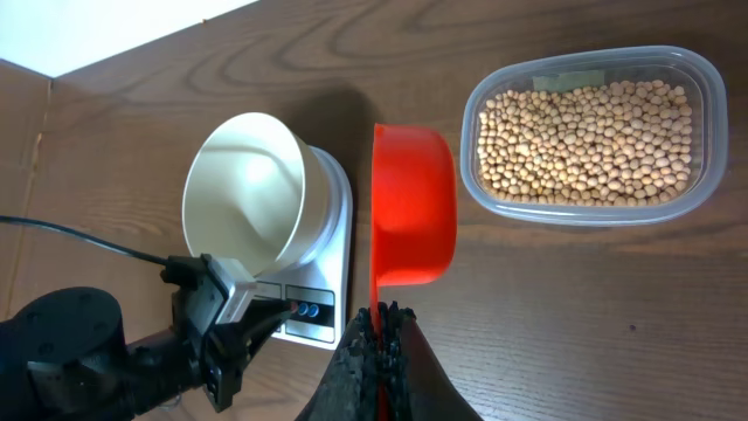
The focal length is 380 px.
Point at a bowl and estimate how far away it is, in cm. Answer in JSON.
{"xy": [673, 64], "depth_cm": 24.5}
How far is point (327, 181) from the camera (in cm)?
38.9
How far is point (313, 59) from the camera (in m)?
0.487
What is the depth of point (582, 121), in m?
0.280
